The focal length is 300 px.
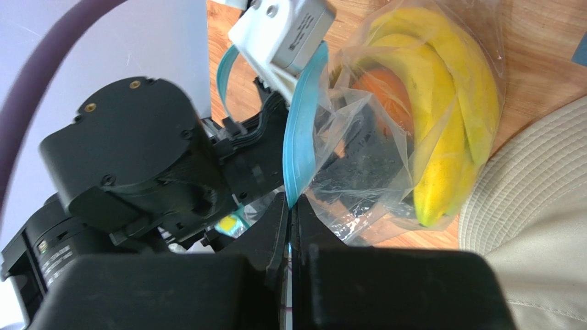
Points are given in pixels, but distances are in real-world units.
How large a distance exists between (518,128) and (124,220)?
28.0 cm

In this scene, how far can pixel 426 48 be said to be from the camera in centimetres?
18.3

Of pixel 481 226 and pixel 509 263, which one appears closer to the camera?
pixel 509 263

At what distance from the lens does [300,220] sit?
4.05 inches

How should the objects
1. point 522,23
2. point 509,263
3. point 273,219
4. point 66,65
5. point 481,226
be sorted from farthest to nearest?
point 66,65
point 481,226
point 522,23
point 509,263
point 273,219

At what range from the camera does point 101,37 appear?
46.5 centimetres

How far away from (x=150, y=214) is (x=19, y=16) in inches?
17.64

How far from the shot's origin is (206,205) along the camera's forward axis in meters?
0.175

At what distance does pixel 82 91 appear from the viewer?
0.495 m

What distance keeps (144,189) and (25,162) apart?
543 mm

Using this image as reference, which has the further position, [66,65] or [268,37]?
[66,65]

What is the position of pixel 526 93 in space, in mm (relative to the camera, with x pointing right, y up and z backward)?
(177, 53, -218)

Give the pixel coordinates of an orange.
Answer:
[382,86]

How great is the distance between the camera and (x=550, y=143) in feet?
0.657

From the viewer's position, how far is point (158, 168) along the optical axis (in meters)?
0.127

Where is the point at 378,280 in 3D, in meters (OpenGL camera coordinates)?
(0.010, -0.013, -0.032)

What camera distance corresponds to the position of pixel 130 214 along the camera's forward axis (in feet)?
0.473
